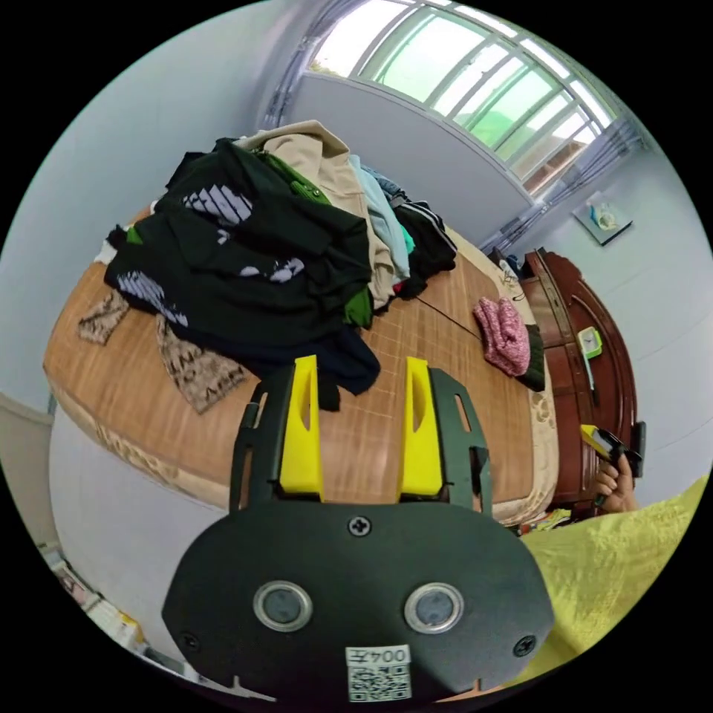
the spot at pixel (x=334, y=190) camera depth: 0.332 m
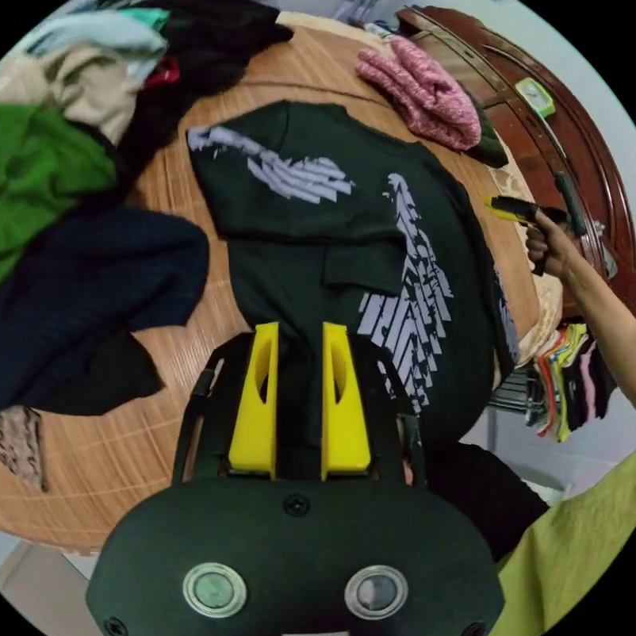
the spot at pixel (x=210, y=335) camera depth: 0.281 m
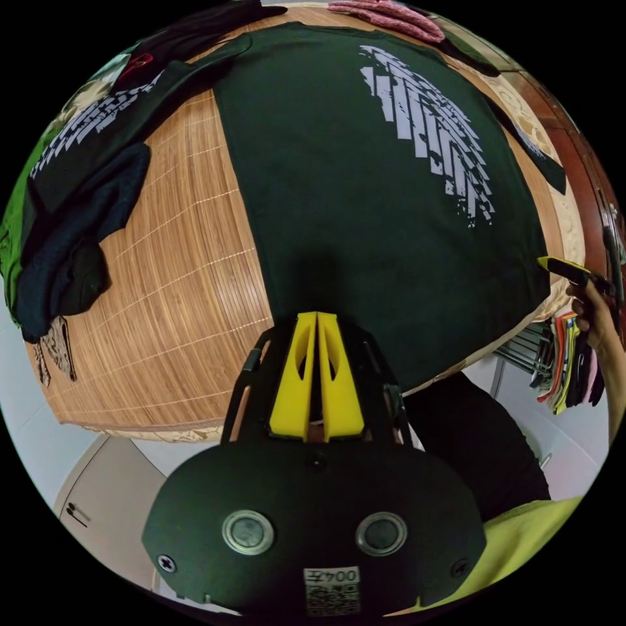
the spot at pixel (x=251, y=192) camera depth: 0.171 m
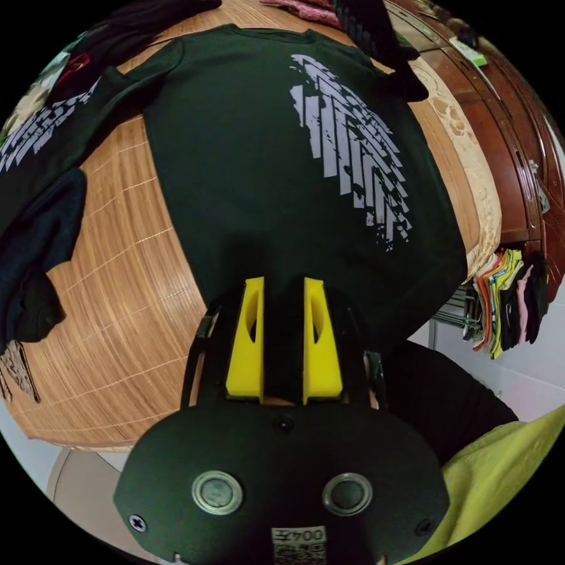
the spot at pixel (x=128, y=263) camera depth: 0.187 m
